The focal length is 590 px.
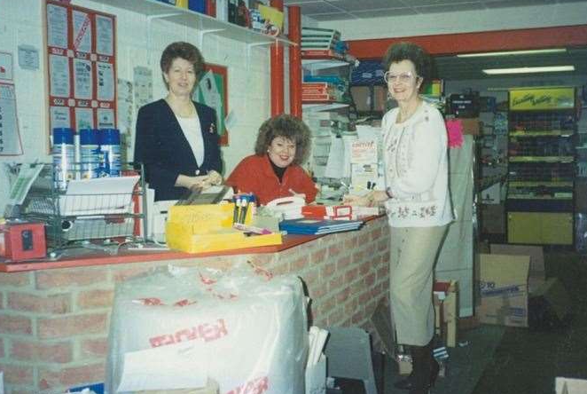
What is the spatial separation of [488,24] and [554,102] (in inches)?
148

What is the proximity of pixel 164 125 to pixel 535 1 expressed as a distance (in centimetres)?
390

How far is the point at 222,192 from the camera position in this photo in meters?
2.47

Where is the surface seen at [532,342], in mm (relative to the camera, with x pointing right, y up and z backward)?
(1650, -1001, -4064)

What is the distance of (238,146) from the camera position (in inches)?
193

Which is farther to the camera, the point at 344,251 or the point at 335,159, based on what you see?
the point at 335,159

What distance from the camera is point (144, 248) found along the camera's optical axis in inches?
85.1

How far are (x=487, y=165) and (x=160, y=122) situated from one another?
814cm

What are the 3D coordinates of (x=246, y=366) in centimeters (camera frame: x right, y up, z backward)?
(-13, -49, -172)

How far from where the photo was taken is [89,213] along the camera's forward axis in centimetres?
211

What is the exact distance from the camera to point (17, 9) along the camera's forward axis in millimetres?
2918

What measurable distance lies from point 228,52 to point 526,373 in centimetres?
312

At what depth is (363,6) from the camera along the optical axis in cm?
556

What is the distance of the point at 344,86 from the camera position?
18.6 feet

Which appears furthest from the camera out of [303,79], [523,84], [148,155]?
[523,84]

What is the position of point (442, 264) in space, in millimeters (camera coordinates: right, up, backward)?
(1109, -503, -4373)

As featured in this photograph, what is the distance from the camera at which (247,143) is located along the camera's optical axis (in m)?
5.03

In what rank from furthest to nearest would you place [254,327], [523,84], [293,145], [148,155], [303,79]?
[523,84]
[303,79]
[293,145]
[148,155]
[254,327]

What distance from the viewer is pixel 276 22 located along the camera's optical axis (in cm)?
490

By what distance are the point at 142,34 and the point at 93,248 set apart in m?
2.06

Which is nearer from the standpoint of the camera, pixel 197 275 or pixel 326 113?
pixel 197 275

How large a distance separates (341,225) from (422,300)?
0.61 metres
